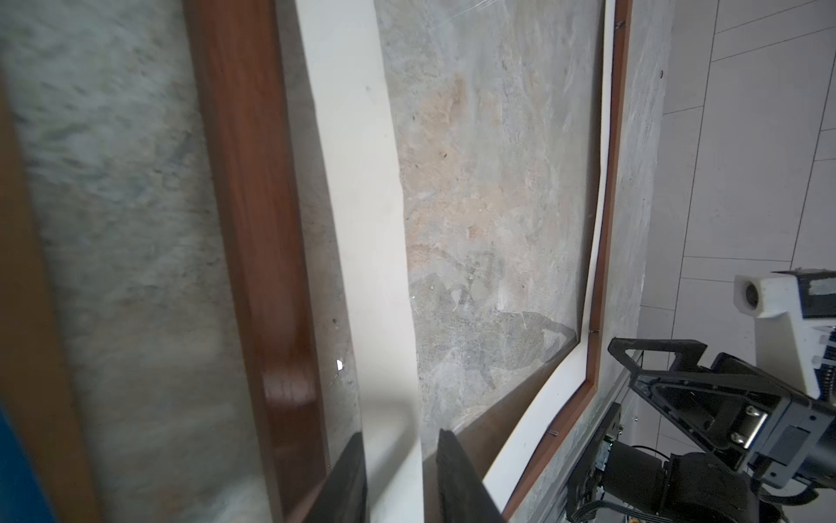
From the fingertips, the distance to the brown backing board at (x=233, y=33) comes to 5 inches.
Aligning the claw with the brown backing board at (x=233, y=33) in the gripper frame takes 2 inches to the left and 4 inches up.
